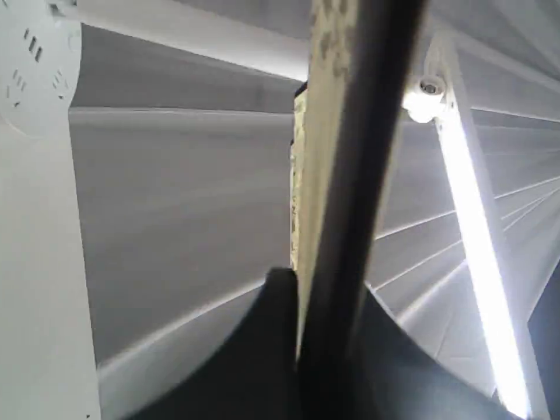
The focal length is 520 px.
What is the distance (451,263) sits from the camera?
146.9cm

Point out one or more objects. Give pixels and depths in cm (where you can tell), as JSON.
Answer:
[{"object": "folding fan", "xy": [357, 175]}, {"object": "lamp", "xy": [0, 59], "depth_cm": 33.5}]

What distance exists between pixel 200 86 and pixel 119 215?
1.300 feet

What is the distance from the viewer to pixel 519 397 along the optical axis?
0.278 meters

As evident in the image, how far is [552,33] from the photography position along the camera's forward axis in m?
1.213

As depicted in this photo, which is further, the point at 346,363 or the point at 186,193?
the point at 186,193

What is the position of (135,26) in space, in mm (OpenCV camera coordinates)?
(-105, -133, 382)

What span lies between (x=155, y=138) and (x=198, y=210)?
21.6 centimetres

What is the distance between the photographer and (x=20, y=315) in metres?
0.447

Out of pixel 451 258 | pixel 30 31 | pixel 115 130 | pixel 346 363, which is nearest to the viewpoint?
pixel 346 363

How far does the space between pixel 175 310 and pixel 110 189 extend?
0.390 m

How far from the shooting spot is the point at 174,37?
37.8 cm

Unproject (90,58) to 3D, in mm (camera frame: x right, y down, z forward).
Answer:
(-425, -343, 1194)

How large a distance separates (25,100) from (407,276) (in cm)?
126.0

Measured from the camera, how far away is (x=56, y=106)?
0.415 meters

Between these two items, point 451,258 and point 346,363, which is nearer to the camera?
point 346,363

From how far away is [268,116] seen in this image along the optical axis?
1277 millimetres

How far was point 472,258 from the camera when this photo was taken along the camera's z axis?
1.055ft
